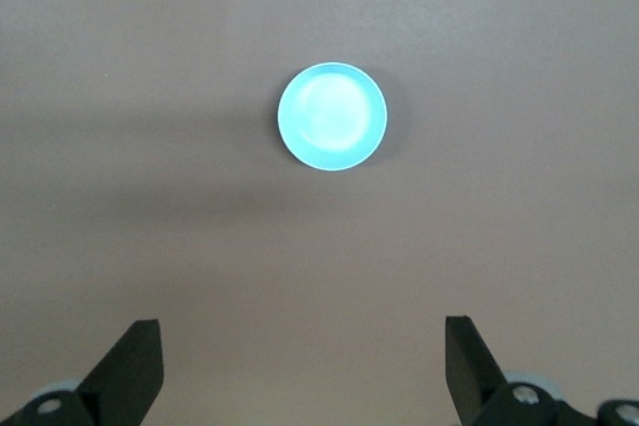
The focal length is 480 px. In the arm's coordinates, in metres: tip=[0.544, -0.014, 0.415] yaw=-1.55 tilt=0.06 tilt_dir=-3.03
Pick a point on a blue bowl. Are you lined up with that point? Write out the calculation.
Blue bowl: pixel (330, 111)
Spot straight below the gripper: (320, 137)
Offset right in the image ≈ 0.013 m
Offset up in the image ≈ 0.031 m
Image right, in the arm's axes = (cos(yaw), sin(yaw)) = (cos(-1.55), sin(-1.55)) = (0.021, -1.000)
Image up, in the arm's axes = (-sin(yaw), cos(yaw)) = (1.000, 0.021)
Move = offset right · image right + offset up · image up = 0.013 · (0.021, -1.000) + 0.031 · (1.000, 0.021) = (0.031, -0.012) m
New position = tip + move = (0.544, -0.014) + (0.031, -0.012) = (0.575, -0.026) m
Distance to move = √(0.031² + (-0.012)²) = 0.033 m
Lined up (within 0.02 m)? 0.033 ≥ 0.02, so no
